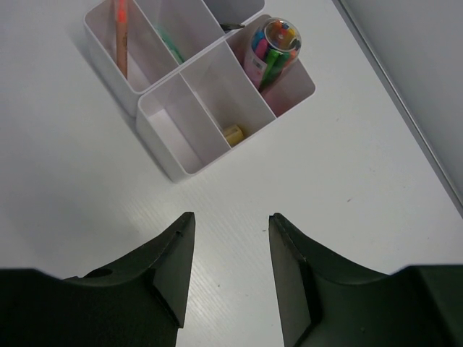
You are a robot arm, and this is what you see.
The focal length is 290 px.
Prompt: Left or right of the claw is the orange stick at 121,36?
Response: left

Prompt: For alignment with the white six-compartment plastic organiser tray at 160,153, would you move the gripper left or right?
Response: left

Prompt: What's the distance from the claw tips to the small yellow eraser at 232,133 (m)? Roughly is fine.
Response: about 0.20 meters

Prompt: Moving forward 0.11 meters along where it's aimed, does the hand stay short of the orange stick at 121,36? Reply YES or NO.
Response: YES

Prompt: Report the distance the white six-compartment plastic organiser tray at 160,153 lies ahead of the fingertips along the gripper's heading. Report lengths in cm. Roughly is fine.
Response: about 15 centimeters

